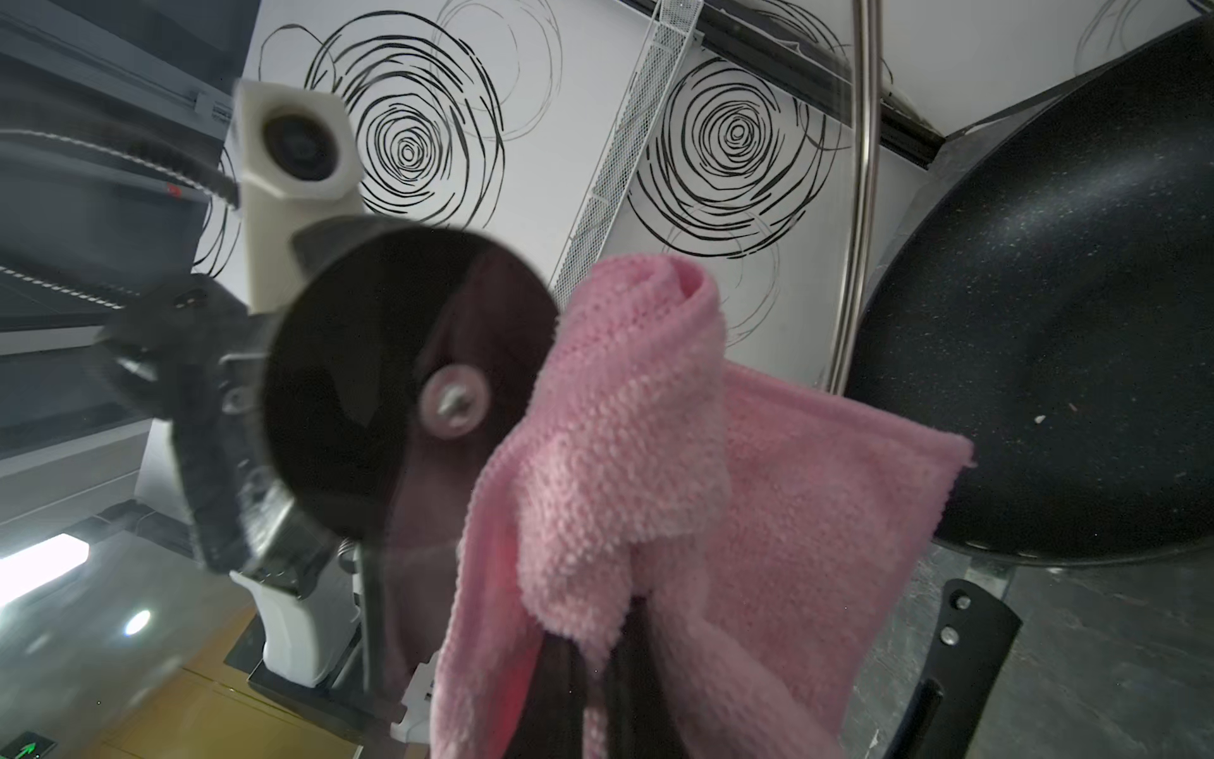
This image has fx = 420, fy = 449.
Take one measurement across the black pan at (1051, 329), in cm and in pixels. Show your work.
Real span ≈ 29.6 cm
Edge pixels: (1029, 118), (1029, 563)
Span in the image = 563 - 118 = 445 px
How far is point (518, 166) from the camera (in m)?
0.630
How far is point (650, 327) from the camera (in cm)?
7.2
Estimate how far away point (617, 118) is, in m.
0.570
